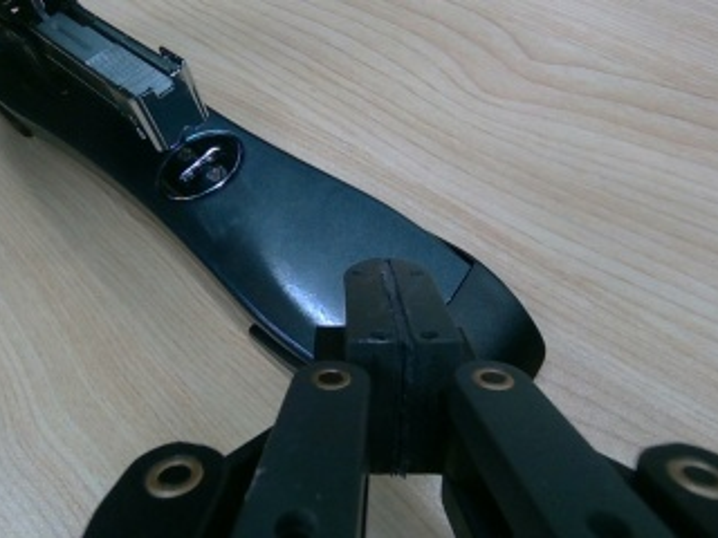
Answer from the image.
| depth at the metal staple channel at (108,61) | 0.131 m |
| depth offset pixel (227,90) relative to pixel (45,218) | 0.026 m |
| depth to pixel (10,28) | 0.161 m |
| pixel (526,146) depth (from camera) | 0.159 m |
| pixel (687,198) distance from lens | 0.144 m |
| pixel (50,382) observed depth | 0.131 m |
